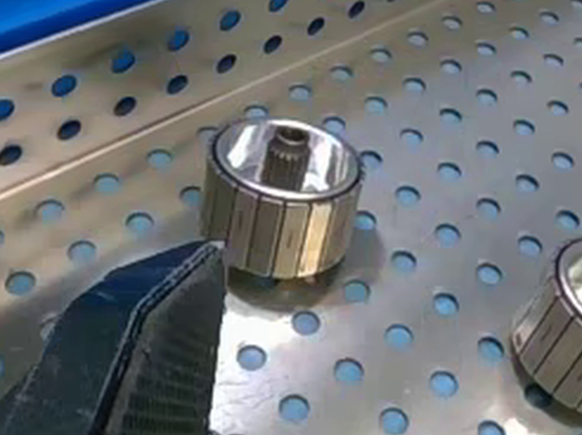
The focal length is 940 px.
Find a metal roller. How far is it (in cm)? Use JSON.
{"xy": [280, 178], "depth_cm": 20.5}
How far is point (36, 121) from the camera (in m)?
0.213
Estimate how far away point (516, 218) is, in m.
0.244
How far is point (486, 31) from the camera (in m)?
0.292
